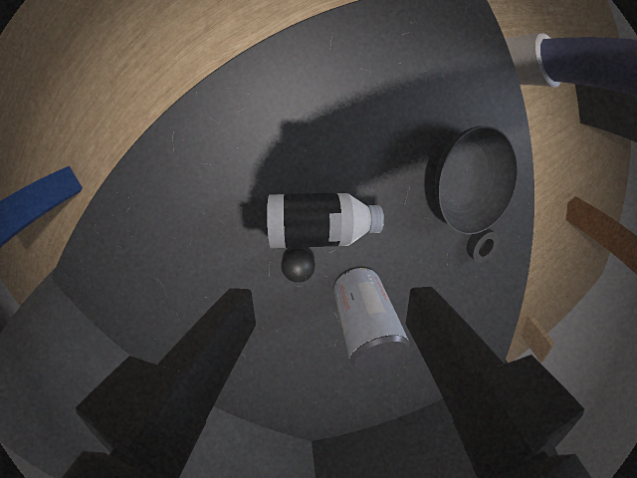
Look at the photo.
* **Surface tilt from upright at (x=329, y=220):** 67°
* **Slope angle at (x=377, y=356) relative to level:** 0°
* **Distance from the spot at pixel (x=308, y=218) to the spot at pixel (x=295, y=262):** 2.5 inches
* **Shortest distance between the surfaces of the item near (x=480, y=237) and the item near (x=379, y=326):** 5.9 inches
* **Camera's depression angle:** 60°
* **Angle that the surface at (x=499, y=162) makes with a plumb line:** 36°
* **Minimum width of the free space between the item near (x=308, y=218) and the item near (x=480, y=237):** 6.8 inches
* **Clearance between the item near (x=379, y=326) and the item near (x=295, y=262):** 1.7 inches
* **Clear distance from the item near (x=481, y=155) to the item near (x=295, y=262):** 6.1 inches
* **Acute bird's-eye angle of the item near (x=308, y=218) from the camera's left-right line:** 1°
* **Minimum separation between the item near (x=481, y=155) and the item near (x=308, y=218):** 2.6 inches
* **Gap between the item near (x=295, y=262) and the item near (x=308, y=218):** 0.6 inches
